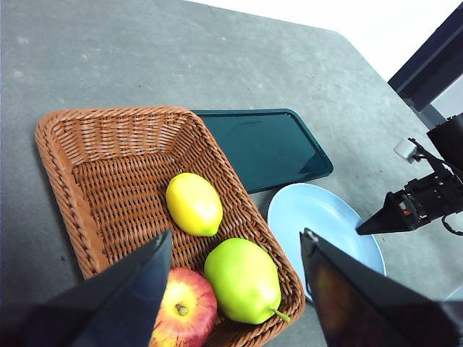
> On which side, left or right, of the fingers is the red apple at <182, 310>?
Compared with the jaws, the red apple at <182, 310> is off to the left.
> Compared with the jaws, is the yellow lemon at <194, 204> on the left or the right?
With respect to the fingers, the yellow lemon at <194, 204> is located on the left.
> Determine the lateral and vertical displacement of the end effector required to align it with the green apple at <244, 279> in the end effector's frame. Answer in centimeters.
The alignment correction needed for the green apple at <244, 279> in the gripper's frame is 0.7 cm right and 12.6 cm down.
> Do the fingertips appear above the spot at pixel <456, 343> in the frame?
Yes.
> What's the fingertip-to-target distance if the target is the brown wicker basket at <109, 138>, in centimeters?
The gap between the jaw tips and the brown wicker basket at <109, 138> is about 30.8 cm.
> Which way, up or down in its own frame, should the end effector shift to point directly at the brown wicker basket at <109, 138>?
In the tool frame, pointing straight at the brown wicker basket at <109, 138> requires the gripper to move down.
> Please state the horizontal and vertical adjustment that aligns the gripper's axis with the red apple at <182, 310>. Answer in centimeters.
The sideways and vertical offset from the gripper's axis to the red apple at <182, 310> is 4.4 cm left and 12.5 cm down.
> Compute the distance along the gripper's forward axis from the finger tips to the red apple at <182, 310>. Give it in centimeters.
Only counting the approach direction, the red apple at <182, 310> is forward of the fingertip plane by 9.6 cm.
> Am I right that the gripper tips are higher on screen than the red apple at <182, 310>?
Yes.
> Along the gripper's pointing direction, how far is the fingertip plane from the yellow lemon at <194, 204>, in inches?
The approach-axis offset between the TCP and the yellow lemon at <194, 204> is 7.9 in.
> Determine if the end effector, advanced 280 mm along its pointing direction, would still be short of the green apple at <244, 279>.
No
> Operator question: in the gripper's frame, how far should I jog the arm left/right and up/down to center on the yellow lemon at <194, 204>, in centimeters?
In the end effector's frame, pointing the fingers straight at the yellow lemon at <194, 204> calls for a shift of 4.6 cm left and 8.1 cm down.
